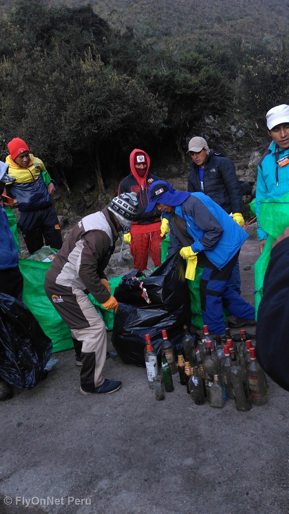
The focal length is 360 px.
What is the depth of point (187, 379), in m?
2.848
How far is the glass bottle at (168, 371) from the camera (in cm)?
299.4
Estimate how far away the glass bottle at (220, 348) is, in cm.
293.4
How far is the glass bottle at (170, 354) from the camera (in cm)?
316.8
